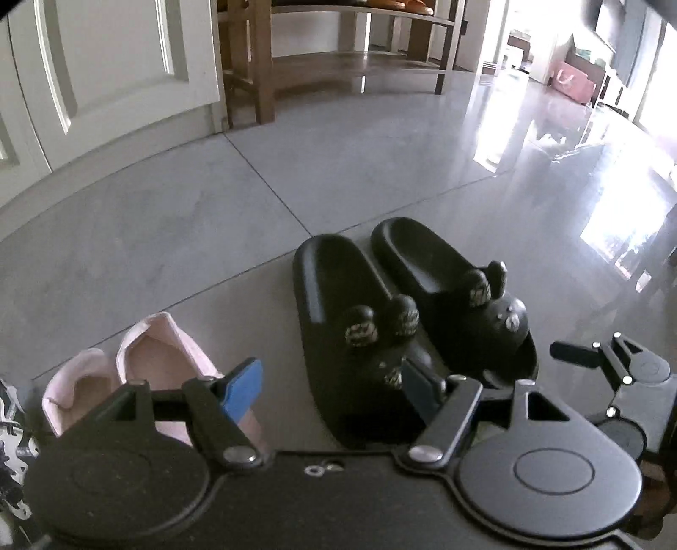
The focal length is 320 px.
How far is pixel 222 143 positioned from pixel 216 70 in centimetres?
17.2

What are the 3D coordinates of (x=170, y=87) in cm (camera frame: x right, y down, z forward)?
(-33.3, -40.9, 48.1)

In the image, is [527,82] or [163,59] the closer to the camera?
[163,59]

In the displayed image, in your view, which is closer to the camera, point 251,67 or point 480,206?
point 480,206

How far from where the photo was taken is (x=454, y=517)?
0.133ft

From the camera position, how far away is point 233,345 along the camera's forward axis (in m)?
0.329

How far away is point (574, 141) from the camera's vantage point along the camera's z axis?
2.819ft

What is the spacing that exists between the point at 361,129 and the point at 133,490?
29.57 inches

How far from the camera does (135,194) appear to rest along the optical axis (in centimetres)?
50.5

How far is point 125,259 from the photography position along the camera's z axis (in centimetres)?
40.1

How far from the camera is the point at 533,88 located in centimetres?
141.4

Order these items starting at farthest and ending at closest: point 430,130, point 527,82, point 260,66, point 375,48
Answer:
point 527,82, point 375,48, point 430,130, point 260,66

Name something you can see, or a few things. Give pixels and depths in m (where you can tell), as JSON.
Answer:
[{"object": "wooden shoe rack", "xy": [350, 55], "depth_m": 0.897}, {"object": "black-and-white shoe", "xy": [8, 431]}]

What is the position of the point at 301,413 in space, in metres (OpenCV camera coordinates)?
(-0.032, 0.120, 0.287)

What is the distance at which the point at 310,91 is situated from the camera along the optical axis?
84.8cm

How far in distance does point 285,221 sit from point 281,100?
1.862 ft

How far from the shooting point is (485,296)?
29.4 centimetres

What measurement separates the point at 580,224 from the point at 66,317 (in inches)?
37.12
